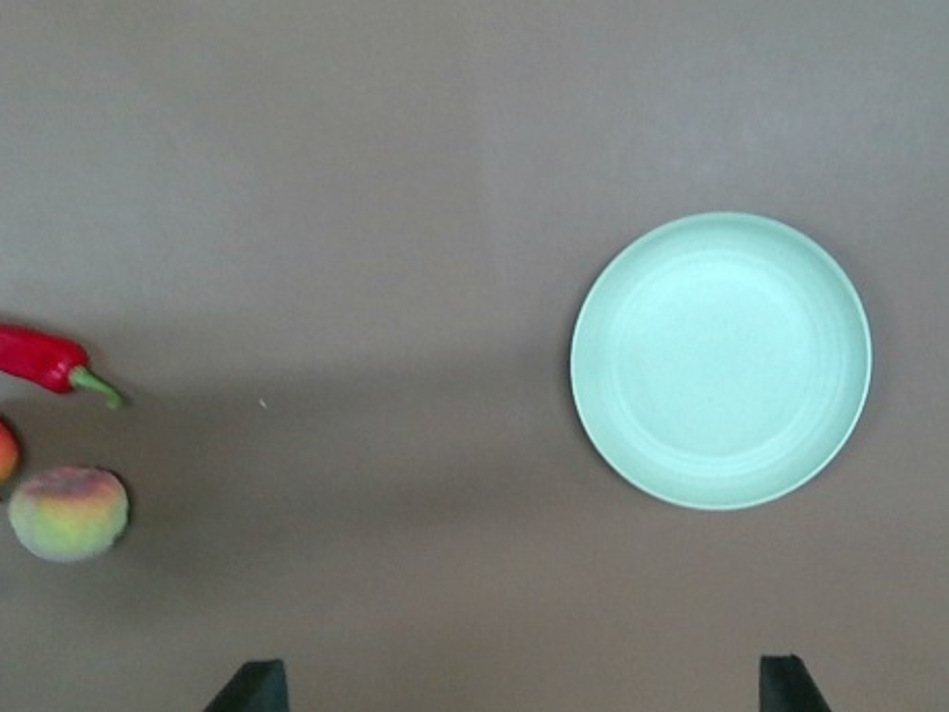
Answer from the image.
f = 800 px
If you stood behind the camera looking the way it points, which hand would be on the side of the chili near <50, 361>: left or right? Answer: left
To drag the chili near <50, 361> away from the centre of the photo, which way should it be pulled, left or right? Answer: left
